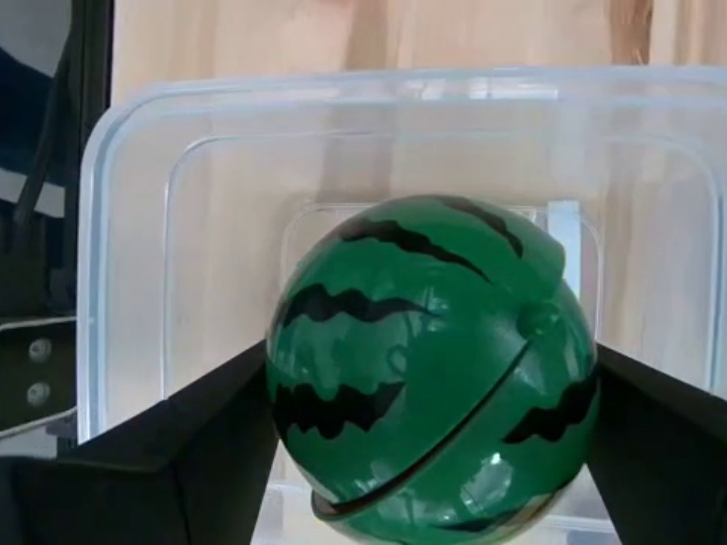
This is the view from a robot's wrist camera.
- estimated depth of pixel (215,55): 8 inches
- farther from viewpoint pixel (576,194) vs the green striped toy watermelon @ (427,364): pixel (576,194)
- foreground pick, pixel (64,174) vs pixel (299,309): pixel (299,309)
- depth to pixel (553,445): 3 inches
- point-to-point distance the green striped toy watermelon @ (427,364)–pixel (64,174): 9 inches
